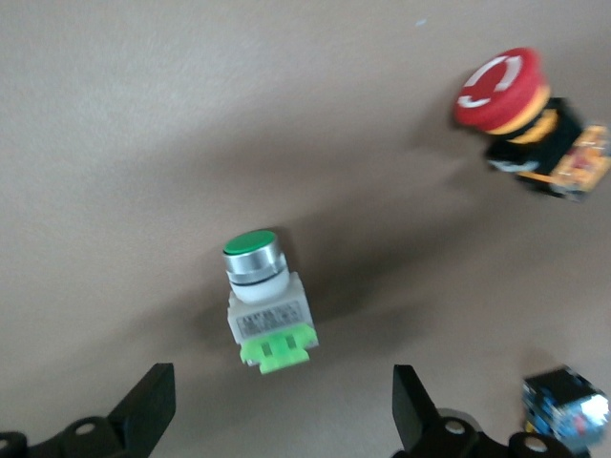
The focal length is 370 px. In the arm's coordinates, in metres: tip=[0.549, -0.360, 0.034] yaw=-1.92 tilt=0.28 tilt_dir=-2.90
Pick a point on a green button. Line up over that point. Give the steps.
Green button: pixel (249, 242)
Where the gripper would land: (282, 355)
Error right in the picture ≈ -0.012 m
Error up in the picture ≈ 0.052 m
Picture right, in the arm's axes = (cos(yaw), sin(yaw)) = (cos(-1.92), sin(-1.92)) = (-0.342, -0.940)
Picture up, in the arm's axes = (-sin(yaw), cos(yaw)) = (0.940, -0.342)
Move = error right × picture right + error up × picture up = -0.012 × (-0.342, -0.940) + 0.052 × (0.940, -0.342) = (0.053, -0.007) m
Target = tip + move = (0.549, -0.360) + (0.053, -0.007) = (0.602, -0.367) m
Length of the move = √(0.053² + (-0.007)²) = 0.053 m
Already lined up (within 0.02 m)? 0.053 ≥ 0.02, so no
